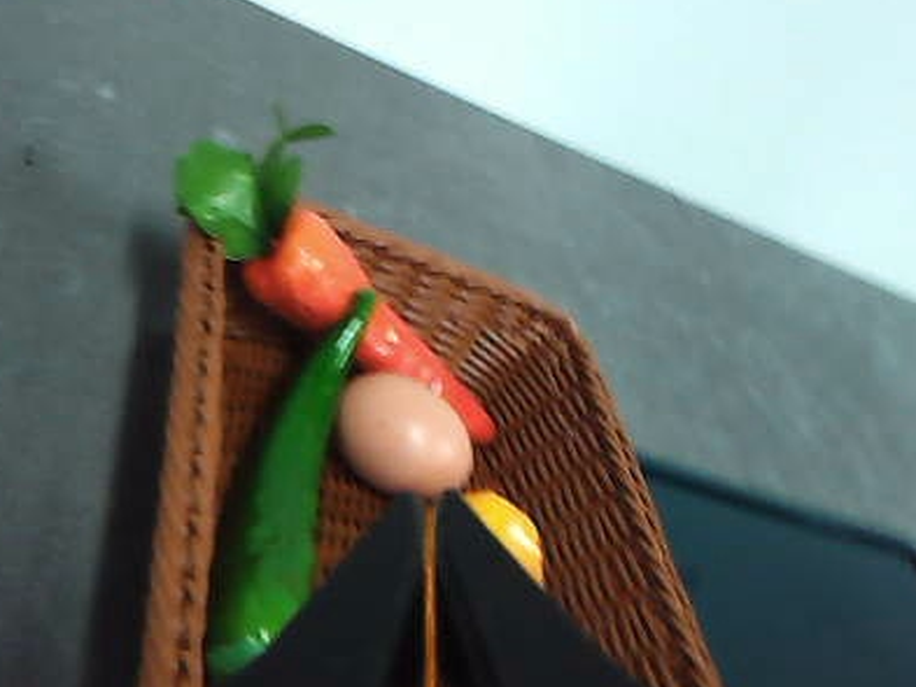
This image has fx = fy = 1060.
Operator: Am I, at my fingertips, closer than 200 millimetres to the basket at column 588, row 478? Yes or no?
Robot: no
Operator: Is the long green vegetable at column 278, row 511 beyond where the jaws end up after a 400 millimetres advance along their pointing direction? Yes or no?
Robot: no
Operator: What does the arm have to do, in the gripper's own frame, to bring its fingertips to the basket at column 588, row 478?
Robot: 64 millimetres right / 163 millimetres down / 272 millimetres forward
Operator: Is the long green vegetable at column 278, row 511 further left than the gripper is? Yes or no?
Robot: yes
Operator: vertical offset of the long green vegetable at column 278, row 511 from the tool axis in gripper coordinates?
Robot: 126 millimetres down
